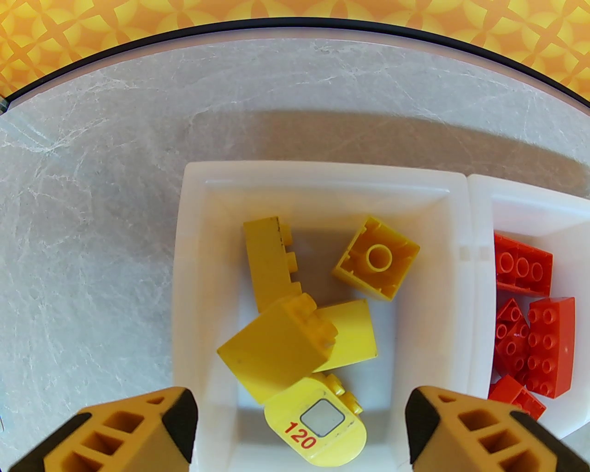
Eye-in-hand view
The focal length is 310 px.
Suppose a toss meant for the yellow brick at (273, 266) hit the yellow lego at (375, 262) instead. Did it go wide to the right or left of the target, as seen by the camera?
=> Right
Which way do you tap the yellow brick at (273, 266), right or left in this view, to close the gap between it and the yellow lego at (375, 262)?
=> Right
